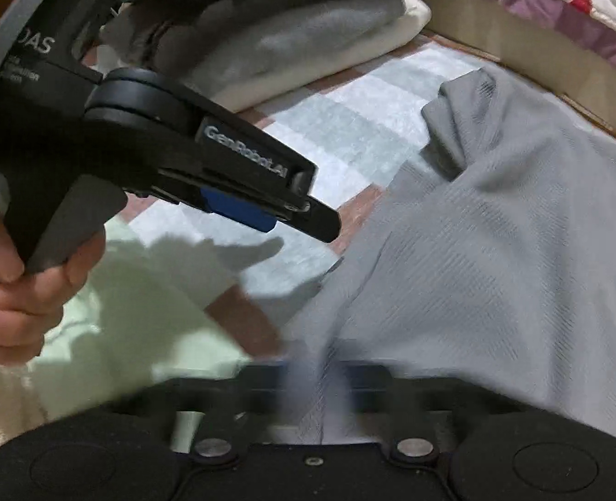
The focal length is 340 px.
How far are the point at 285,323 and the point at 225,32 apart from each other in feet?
0.812

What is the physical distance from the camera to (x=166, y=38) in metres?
0.236

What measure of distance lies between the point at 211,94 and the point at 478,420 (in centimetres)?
32.3

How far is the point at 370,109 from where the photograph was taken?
0.327 m

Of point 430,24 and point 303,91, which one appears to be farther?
point 430,24

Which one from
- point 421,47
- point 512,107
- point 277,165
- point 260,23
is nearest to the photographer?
point 277,165

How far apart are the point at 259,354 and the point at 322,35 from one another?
1.015 feet

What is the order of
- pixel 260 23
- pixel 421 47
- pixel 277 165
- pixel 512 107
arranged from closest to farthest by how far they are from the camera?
pixel 277 165 → pixel 512 107 → pixel 260 23 → pixel 421 47

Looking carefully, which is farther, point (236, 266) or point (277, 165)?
point (236, 266)

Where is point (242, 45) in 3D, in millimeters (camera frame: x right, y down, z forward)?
(-60, -190, 272)

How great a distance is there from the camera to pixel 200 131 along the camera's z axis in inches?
3.64

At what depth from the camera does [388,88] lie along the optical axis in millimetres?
348

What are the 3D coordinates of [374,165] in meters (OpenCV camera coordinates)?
(0.055, -0.071, 0.280)

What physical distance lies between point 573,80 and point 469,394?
0.457m

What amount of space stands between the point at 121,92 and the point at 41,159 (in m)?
0.036

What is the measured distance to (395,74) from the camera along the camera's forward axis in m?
0.365

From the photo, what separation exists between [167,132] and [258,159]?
0.035m

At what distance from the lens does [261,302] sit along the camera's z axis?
22.6cm

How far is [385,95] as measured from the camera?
34.0 cm

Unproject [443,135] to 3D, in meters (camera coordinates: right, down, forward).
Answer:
(0.094, -0.081, 0.217)

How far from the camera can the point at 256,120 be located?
1.119 feet

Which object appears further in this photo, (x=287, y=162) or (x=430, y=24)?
(x=430, y=24)

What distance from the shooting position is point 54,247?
0.100m
